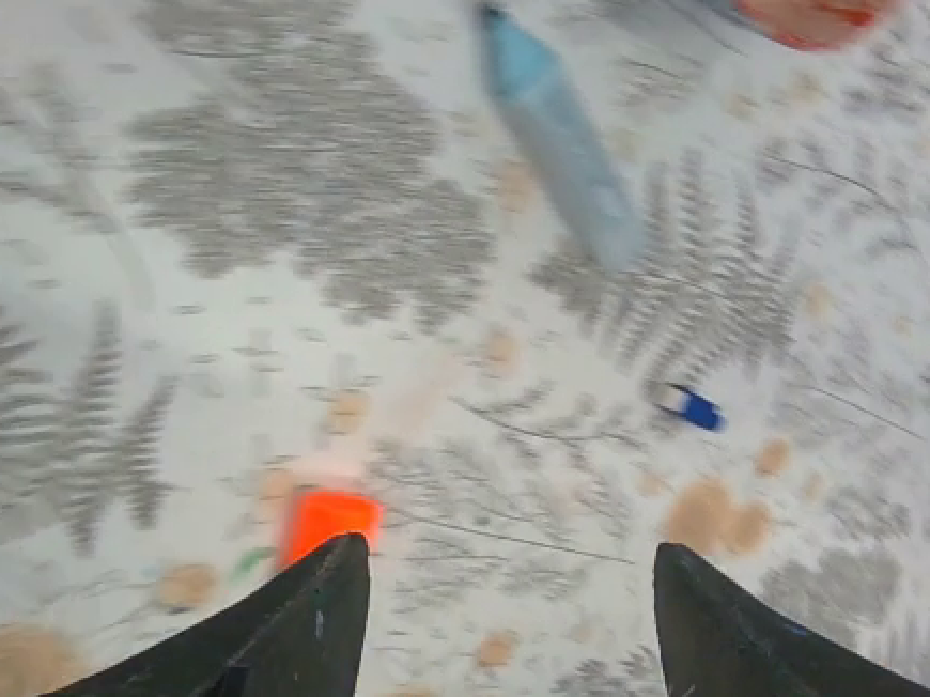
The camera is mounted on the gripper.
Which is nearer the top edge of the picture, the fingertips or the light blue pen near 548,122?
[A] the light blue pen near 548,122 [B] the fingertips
A
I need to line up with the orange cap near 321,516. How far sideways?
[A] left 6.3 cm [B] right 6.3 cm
A
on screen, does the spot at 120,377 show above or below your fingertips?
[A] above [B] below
A
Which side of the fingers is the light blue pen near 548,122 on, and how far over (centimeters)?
Right 1.1 cm.
